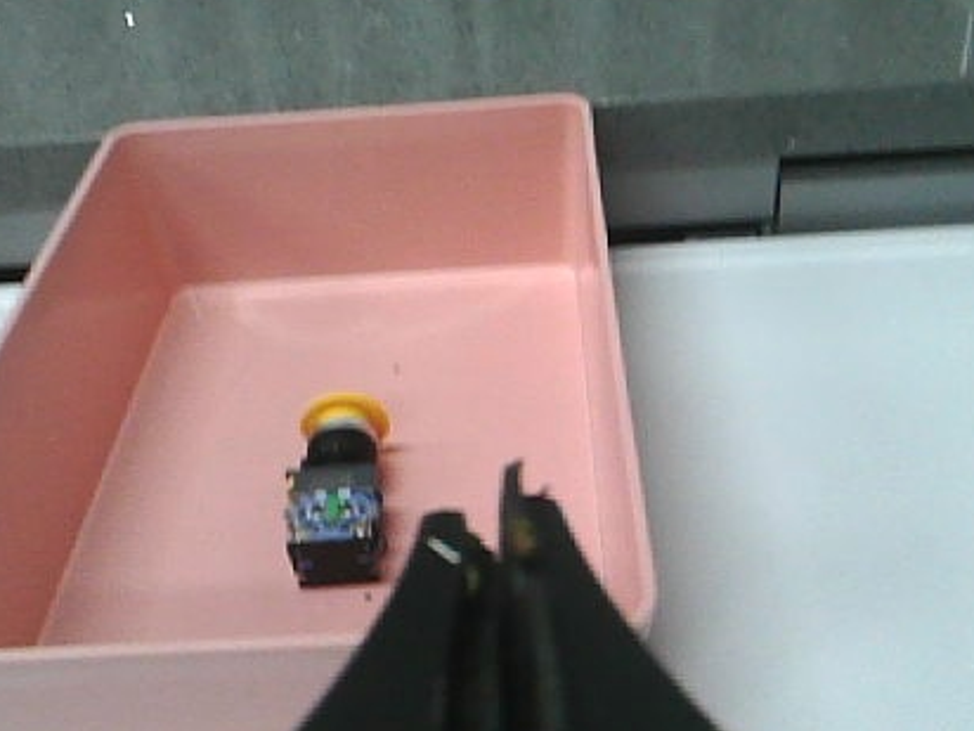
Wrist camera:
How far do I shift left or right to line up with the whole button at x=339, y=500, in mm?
About 58 millimetres to the left.

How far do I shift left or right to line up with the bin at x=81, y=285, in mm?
About 179 millimetres to the left.

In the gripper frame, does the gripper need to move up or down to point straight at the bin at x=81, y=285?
You'd move down.

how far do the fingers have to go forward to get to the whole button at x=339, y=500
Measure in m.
Around 0.303 metres forward.

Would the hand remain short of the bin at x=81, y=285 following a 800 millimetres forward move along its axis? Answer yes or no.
No

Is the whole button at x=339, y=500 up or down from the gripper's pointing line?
You'd move down.

